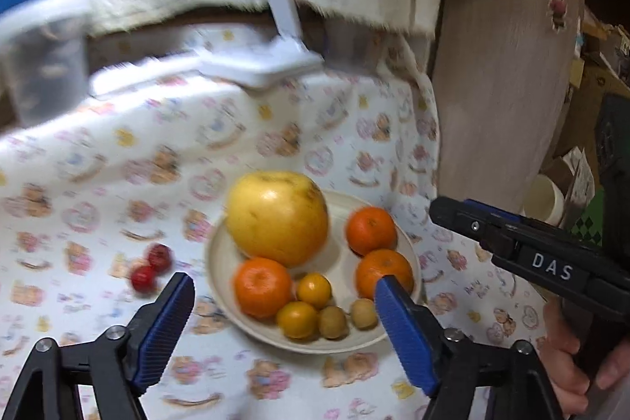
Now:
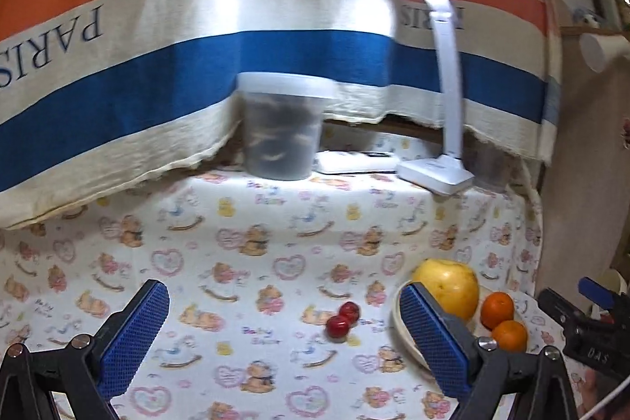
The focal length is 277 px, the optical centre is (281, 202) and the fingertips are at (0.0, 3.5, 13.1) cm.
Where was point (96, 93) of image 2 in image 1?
out of view
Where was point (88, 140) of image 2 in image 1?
out of view
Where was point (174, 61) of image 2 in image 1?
out of view
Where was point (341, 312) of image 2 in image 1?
[148, 259]
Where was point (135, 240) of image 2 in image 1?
out of view
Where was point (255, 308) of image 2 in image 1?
[67, 270]
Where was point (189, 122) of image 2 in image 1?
out of view
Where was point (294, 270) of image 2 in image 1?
[87, 220]
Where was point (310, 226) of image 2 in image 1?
[79, 168]
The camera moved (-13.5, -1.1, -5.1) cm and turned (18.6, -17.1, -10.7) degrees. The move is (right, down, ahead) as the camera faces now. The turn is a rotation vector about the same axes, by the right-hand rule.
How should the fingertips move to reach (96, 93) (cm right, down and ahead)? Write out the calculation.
Match in image 1: out of view, so can't triangulate
Depth ≈ 18.2 cm
Right of the camera ≈ -15.8 cm
Down from the camera ≈ -9.2 cm
From the fingertips = (right, down, depth) - fingertips = (-15.8, -9.2, 18.2) - (0.0, 3.5, 13.1) = (-15.8, -12.7, 5.1) cm
Would the fingertips close on that exact spot? no
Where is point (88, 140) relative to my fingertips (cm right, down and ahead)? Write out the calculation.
Match in image 1: out of view, so can't triangulate
Depth ≈ 19.0 cm
Right of the camera ≈ -16.5 cm
Down from the camera ≈ -5.3 cm
From the fingertips = (right, down, depth) - fingertips = (-16.5, -5.3, 19.0) - (0.0, 3.5, 13.1) = (-16.5, -8.8, 5.9) cm
Would the fingertips close on that exact spot? no
